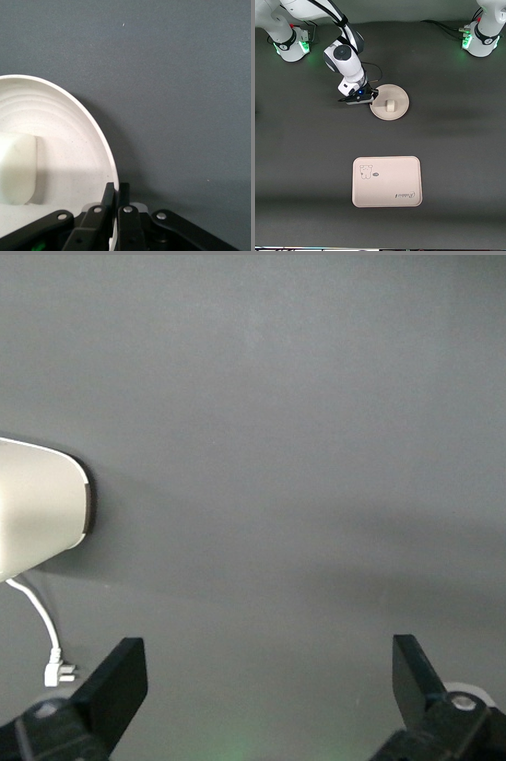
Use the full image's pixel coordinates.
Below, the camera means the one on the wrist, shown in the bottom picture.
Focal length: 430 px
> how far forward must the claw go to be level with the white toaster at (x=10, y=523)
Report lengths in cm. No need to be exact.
about 27 centimeters
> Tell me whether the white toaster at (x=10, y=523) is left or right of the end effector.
left
